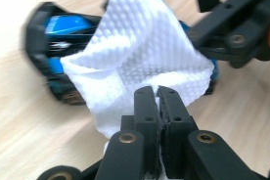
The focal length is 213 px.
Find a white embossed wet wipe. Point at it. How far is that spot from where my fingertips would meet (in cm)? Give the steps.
Where the fingertips would meet: at (153, 103), depth ≈ 11.2 cm
White embossed wet wipe: at (142, 57), depth ≈ 10.1 cm
Ahead = object depth - fingertip depth = 10.1 - 11.2 = -1.1 cm
Right of the fingertips ≈ -0.6 cm
Down from the fingertips ≈ -2.3 cm
Distance = √(ahead² + right² + down²) = √((-1.1)² + (-0.6)² + (-2.3)²) = 2.6 cm
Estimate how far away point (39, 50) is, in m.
0.12
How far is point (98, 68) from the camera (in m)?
0.10
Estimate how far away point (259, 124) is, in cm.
17.8
